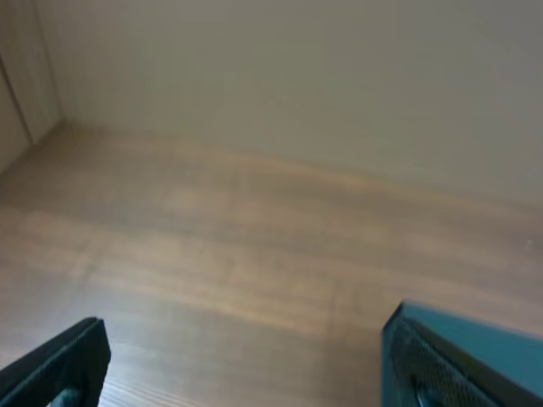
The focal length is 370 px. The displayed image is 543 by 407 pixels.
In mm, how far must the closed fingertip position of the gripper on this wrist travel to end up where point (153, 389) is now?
406

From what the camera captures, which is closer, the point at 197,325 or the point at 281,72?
the point at 197,325

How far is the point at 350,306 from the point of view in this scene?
544mm

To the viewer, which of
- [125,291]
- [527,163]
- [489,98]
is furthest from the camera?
[527,163]

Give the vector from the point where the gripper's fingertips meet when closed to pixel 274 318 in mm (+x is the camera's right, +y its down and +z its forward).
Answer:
(9, 127, 421)

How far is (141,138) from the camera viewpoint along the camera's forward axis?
779 mm

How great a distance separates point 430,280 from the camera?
598 mm

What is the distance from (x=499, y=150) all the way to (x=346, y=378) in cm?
51.7

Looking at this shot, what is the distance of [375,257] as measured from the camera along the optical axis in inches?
24.44

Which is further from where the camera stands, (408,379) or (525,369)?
(525,369)

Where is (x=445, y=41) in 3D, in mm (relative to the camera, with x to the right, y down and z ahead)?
(271, -254, 585)

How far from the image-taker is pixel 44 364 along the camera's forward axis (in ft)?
0.214

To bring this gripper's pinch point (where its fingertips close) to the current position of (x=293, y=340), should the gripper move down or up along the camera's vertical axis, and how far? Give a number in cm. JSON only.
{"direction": "down", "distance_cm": 15.2}

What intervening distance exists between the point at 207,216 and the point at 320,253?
8.03 inches

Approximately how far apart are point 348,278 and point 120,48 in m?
0.582

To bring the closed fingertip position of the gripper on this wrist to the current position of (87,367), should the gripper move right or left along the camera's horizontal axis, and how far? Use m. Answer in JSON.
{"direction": "left", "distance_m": 0.036}

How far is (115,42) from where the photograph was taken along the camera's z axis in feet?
2.185

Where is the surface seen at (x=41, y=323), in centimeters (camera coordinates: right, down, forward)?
(-30.4, 15.9, 46.5)

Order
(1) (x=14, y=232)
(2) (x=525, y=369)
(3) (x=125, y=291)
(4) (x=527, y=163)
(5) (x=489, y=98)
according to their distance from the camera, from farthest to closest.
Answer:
1. (4) (x=527, y=163)
2. (5) (x=489, y=98)
3. (1) (x=14, y=232)
4. (3) (x=125, y=291)
5. (2) (x=525, y=369)

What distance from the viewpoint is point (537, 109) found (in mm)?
638

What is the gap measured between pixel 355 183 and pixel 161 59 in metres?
0.448

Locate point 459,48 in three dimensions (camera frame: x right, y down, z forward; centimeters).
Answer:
(29.6, -24.5, 58.9)

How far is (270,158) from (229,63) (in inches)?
8.34

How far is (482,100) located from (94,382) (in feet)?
2.370

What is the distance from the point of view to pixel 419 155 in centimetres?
73.6

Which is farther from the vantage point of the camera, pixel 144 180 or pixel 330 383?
pixel 144 180

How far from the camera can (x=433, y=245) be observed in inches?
25.78
